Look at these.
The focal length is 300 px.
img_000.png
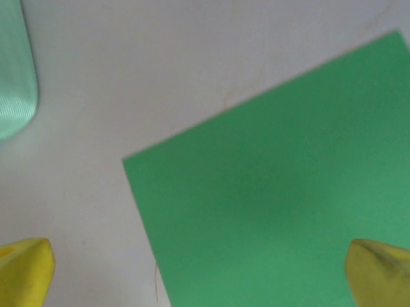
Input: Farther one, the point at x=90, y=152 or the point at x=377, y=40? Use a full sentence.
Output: Of the point at x=90, y=152 and the point at x=377, y=40, the one with the larger depth is the point at x=90, y=152.
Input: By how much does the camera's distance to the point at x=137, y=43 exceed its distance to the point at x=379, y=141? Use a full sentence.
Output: The depth offset of the point at x=137, y=43 relative to the point at x=379, y=141 is 5.1cm.
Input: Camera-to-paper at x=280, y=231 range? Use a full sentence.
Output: The distance between the lens and the paper at x=280, y=231 is 18.5cm.
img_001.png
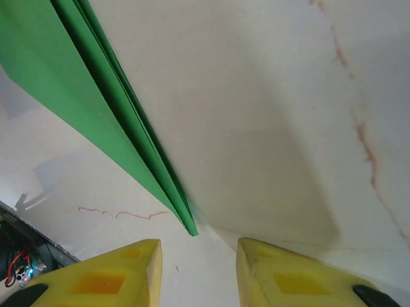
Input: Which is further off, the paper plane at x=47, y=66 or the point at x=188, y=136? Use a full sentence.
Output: Of the two, the paper plane at x=47, y=66 and the point at x=188, y=136, the farther is the paper plane at x=47, y=66.
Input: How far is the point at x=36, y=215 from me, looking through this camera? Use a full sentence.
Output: Looking through the camera, the point at x=36, y=215 is about 28.0cm away.
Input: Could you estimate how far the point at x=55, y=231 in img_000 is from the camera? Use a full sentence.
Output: Seen from the camera, the point at x=55, y=231 in img_000 lies at a depth of 23.7cm.
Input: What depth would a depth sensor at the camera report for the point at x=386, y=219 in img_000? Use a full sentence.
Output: The point at x=386, y=219 in img_000 sits 16.8cm from the camera.
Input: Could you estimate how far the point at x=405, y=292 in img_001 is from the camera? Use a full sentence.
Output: In camera coordinates, the point at x=405, y=292 in img_001 has a depth of 6.5cm.
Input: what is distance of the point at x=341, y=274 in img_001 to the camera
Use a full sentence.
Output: The point at x=341, y=274 in img_001 sits 7.0cm from the camera.
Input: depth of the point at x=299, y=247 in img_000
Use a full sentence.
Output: The camera depth at the point at x=299, y=247 in img_000 is 18.1cm.
